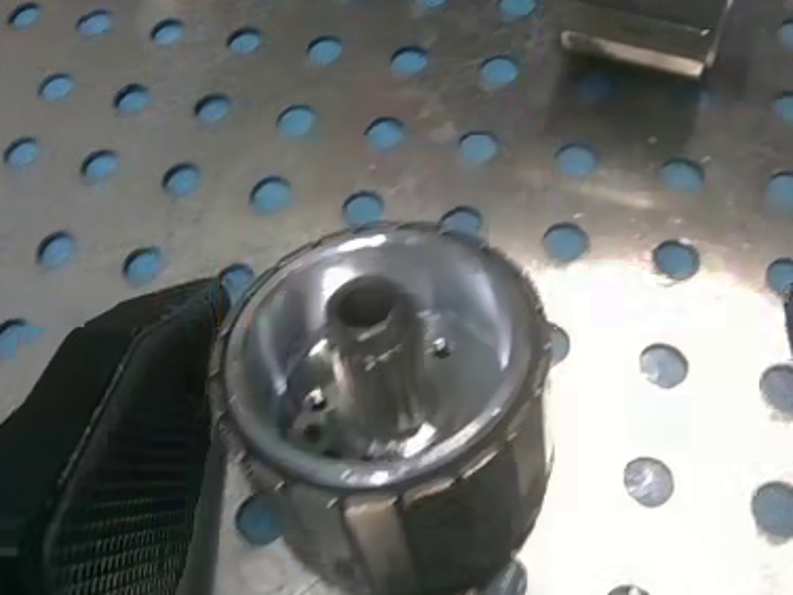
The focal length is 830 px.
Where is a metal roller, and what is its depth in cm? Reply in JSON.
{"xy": [382, 363], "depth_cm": 8.0}
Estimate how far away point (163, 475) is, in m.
0.081
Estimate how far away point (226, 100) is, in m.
0.132
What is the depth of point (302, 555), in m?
0.097
